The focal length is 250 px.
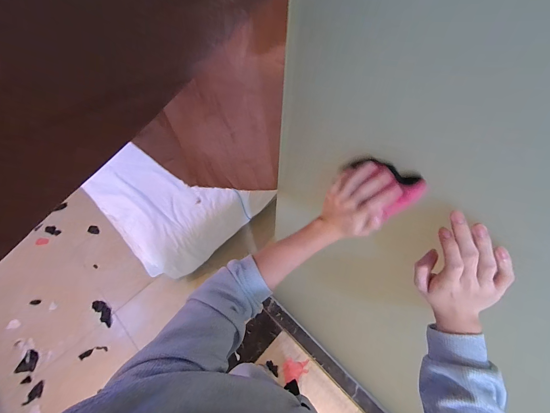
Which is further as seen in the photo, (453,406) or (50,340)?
(50,340)

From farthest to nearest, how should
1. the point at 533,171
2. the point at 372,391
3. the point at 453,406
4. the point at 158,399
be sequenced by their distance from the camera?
1. the point at 372,391
2. the point at 533,171
3. the point at 453,406
4. the point at 158,399

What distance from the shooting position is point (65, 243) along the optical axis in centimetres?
156.4

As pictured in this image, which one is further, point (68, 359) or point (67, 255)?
point (67, 255)

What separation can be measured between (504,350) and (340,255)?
675 mm

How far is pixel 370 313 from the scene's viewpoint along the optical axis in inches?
47.98

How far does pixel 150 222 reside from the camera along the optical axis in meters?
1.189

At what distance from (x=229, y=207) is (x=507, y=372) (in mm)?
1258

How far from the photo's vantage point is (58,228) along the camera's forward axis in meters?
1.596

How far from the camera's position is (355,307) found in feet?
4.141

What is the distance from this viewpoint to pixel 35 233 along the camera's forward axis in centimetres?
148.1

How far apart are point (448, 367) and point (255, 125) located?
52.3 centimetres

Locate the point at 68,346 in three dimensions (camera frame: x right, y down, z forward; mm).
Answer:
(-1037, 704, 1242)

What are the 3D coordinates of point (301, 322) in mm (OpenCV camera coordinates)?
(146, 632, 1350)

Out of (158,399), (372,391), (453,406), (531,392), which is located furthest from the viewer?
(372,391)

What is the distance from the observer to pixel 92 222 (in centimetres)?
167.2

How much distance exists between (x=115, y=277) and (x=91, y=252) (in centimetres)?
26.4

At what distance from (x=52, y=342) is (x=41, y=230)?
2.226 feet

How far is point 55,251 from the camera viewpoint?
1.518m

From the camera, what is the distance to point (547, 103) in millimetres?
552

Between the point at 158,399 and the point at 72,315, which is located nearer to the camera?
the point at 158,399

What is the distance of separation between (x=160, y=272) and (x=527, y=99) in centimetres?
142.5

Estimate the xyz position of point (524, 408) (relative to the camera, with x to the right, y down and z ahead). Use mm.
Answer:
(747, 603, 737)
